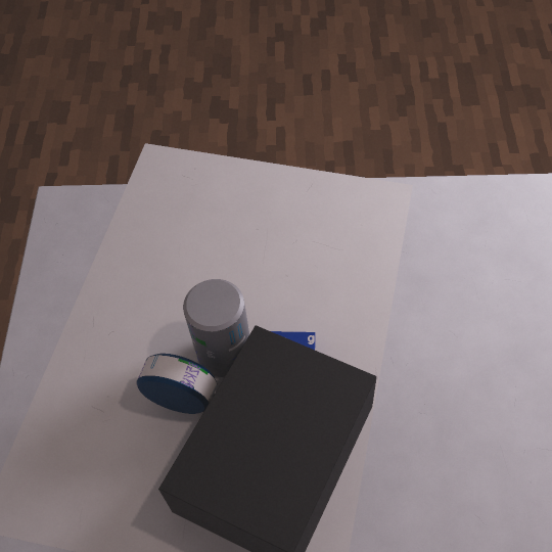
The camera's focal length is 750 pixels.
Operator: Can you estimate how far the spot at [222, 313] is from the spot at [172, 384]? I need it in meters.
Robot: 0.093
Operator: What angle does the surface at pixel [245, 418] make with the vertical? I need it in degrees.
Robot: 90
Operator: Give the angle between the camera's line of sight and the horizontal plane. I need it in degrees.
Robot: 57
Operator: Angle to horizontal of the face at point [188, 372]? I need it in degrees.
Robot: 27
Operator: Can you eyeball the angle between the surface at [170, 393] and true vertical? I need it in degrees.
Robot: 0
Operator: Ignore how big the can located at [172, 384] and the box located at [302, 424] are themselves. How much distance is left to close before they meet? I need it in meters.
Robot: 0.013
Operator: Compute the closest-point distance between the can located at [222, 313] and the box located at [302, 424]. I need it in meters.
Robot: 0.008
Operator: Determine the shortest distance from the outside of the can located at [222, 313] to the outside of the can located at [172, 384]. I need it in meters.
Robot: 0.018
